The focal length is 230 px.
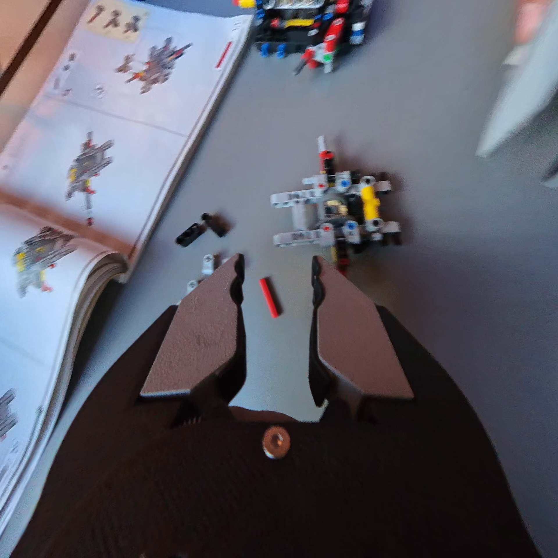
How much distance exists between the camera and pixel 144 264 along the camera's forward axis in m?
0.197

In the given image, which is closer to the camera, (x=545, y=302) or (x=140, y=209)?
(x=545, y=302)

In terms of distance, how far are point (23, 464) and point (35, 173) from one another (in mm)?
247

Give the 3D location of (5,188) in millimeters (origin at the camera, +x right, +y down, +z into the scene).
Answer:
(-263, -87, 225)

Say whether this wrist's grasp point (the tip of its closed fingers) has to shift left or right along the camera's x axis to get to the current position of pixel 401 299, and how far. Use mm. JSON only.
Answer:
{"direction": "right", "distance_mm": 87}

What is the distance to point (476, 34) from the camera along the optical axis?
0.643 ft

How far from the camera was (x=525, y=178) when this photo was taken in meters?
0.170

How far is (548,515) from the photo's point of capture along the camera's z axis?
0.135 metres

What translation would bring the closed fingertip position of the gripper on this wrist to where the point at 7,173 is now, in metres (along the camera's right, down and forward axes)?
(-0.264, -0.087, 0.076)

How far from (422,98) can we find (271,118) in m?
0.125

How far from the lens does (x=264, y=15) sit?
0.648ft

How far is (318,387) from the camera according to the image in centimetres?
7.4

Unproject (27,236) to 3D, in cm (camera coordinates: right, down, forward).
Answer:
(-18.7, -3.2, 17.4)

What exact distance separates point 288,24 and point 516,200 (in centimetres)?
23.9

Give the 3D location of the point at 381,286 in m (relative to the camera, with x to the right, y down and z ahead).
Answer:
(0.074, 0.006, 0.170)

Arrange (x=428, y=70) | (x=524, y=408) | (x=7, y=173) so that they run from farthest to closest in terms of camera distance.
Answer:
(x=7, y=173) → (x=428, y=70) → (x=524, y=408)

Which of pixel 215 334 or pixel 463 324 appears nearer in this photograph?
pixel 215 334

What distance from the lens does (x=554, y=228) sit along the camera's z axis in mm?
162

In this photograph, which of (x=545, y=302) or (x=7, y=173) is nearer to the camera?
(x=545, y=302)

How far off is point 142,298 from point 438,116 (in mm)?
281

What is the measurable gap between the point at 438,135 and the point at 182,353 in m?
0.235

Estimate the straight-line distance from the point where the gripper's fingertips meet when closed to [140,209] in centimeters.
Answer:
13.8

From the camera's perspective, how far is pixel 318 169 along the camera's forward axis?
19.3cm

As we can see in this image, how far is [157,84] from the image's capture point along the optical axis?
227mm

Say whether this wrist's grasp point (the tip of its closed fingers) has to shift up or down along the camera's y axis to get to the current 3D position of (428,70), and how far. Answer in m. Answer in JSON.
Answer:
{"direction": "up", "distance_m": 0.160}

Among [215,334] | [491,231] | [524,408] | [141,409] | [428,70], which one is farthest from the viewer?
[428,70]

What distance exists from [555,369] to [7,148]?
0.492 metres
